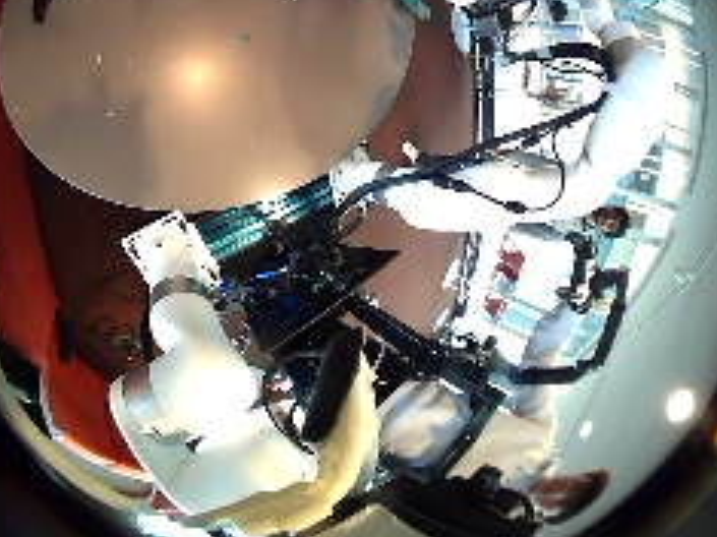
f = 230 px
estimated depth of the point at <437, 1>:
109 cm
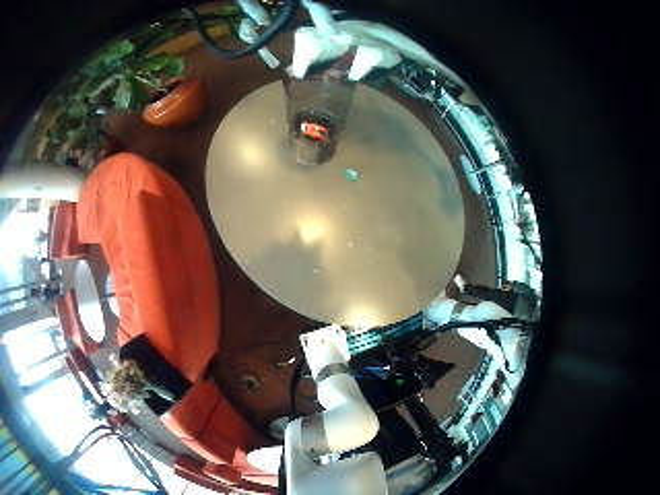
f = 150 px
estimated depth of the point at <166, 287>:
61 cm
